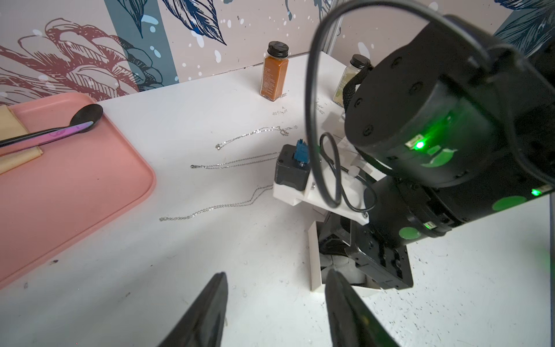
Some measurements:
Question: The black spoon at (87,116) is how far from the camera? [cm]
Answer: Around 31.1 centimetres.

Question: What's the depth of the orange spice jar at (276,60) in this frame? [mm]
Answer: Around 398 millimetres.

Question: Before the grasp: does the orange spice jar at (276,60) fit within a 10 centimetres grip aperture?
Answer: Yep.

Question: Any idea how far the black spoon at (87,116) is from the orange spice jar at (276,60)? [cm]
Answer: Around 34.0 centimetres.

